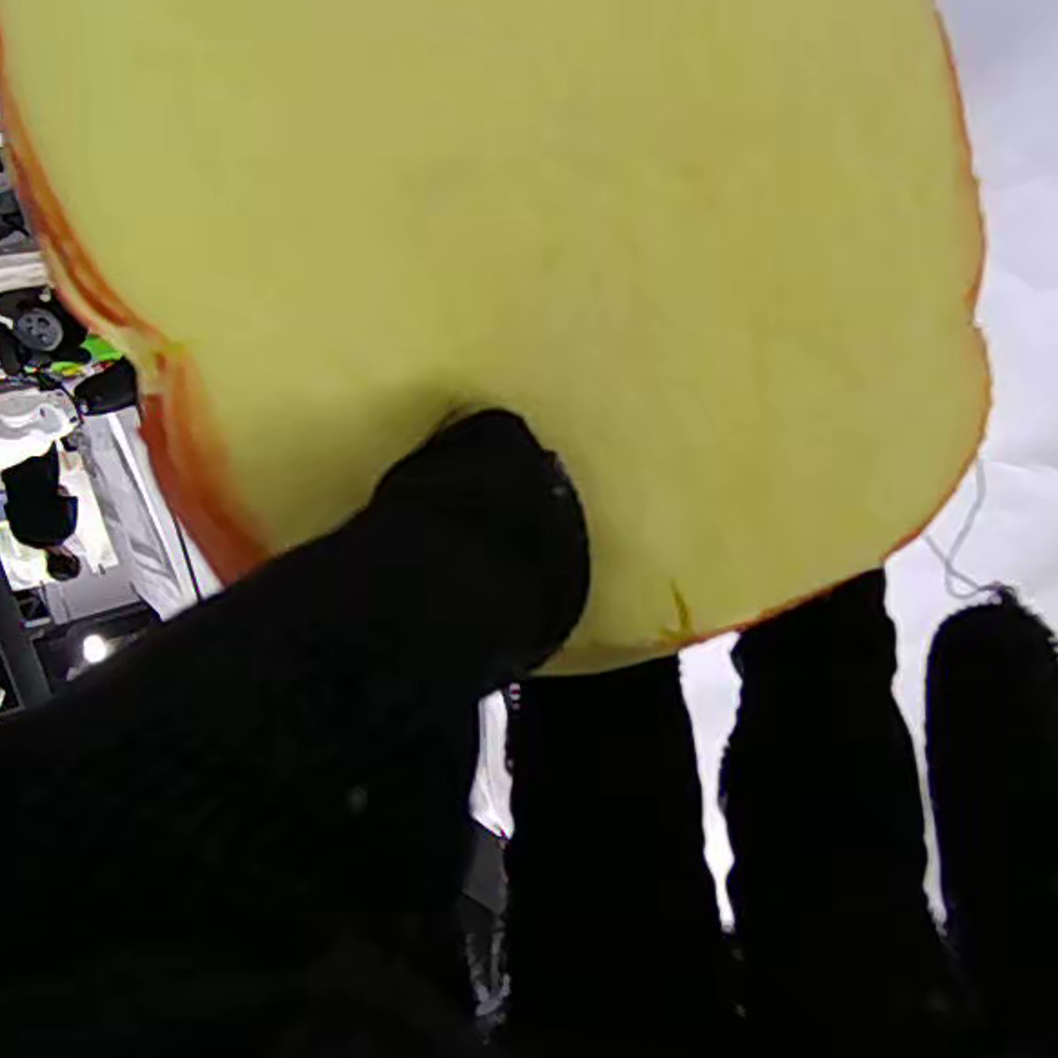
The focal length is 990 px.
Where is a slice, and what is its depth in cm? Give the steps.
Location: (484, 131)
Edge pixels: (55, 268), (978, 268)
Size in the image = 978 − 55 = 923 px
True size ≈ 9.8 cm
Depth = focal length × true size / size in the image = 990 × 9.8 / 923 = 10.5 cm
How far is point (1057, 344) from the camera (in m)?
0.71
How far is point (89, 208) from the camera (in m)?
0.09
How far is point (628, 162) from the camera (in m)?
0.11
